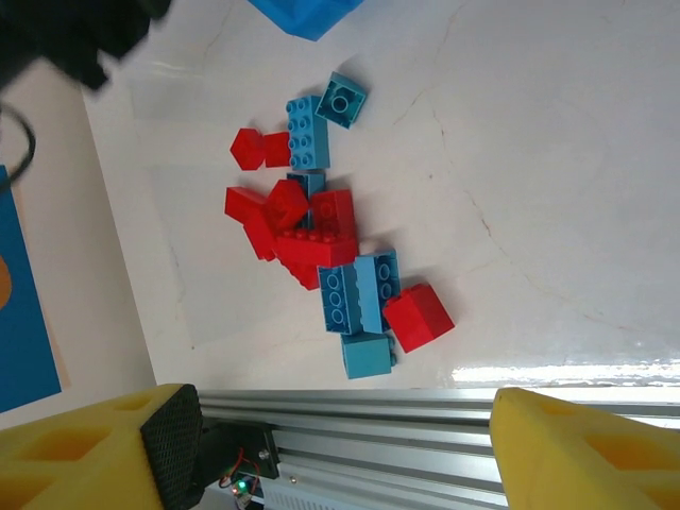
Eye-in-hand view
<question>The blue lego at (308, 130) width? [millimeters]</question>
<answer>Close to 34 millimeters.</answer>
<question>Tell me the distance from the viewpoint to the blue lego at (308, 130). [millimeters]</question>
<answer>372 millimeters.</answer>
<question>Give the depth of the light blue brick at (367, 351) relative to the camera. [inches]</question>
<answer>That's 14.0 inches.</answer>
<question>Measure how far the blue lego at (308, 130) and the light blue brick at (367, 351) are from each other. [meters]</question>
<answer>0.200 meters or so.</answer>
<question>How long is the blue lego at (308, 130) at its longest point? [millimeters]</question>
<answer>Maybe 62 millimeters.</answer>
